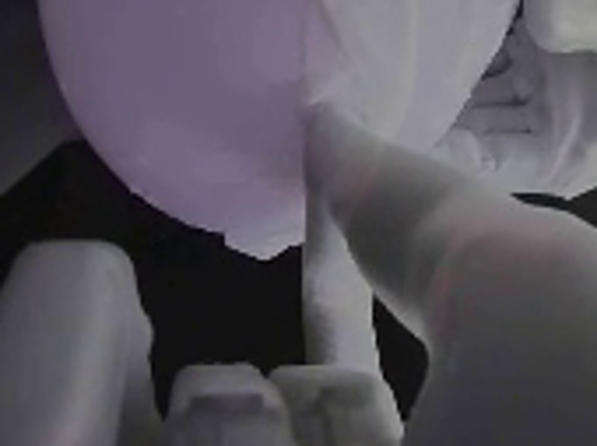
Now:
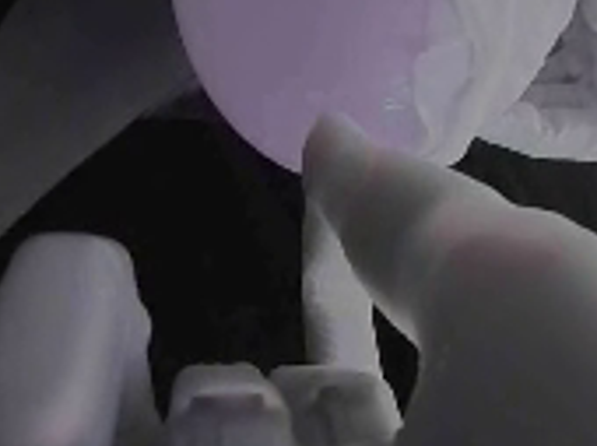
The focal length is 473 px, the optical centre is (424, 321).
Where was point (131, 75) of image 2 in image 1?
[42, 106]
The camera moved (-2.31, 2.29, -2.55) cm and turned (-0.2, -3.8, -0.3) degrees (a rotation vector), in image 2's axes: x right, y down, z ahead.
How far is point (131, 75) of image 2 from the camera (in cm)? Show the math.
Same point in image 1: (42, 106)
Lens distortion: too large to triangulate
Estimated depth ≈ 25.9 cm
